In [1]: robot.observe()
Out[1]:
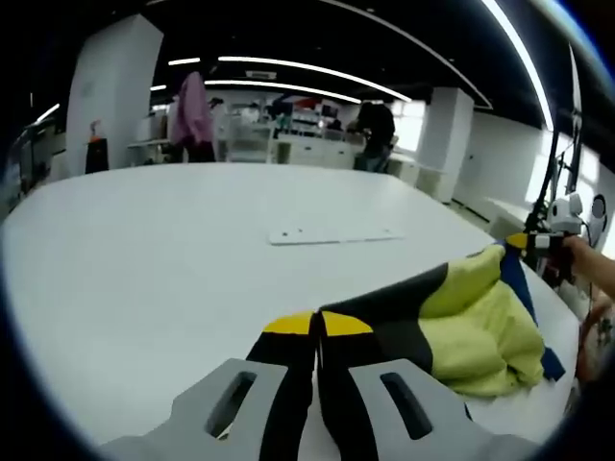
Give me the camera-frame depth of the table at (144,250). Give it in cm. around 25.0 cm
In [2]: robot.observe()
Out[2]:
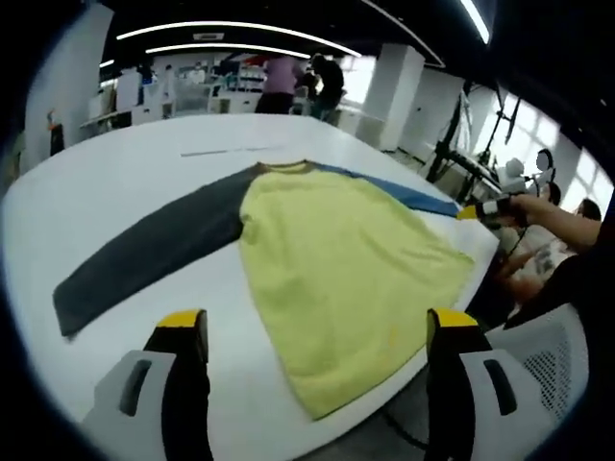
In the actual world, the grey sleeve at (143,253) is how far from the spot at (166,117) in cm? around 223.3 cm
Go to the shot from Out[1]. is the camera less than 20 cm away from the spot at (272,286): nope
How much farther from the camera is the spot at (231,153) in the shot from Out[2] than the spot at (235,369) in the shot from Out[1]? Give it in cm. 41.7 cm
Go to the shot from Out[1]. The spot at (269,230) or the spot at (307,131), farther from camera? the spot at (307,131)
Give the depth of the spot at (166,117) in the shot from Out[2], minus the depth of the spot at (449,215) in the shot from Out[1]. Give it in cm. 85.1 cm
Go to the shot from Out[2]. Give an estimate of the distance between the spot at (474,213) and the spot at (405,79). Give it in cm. around 438.7 cm
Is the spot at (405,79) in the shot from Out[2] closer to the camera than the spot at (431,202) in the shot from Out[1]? nope
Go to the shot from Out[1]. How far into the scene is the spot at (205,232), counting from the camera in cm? around 33.2 cm
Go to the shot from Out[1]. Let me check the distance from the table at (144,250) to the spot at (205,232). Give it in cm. around 12.2 cm
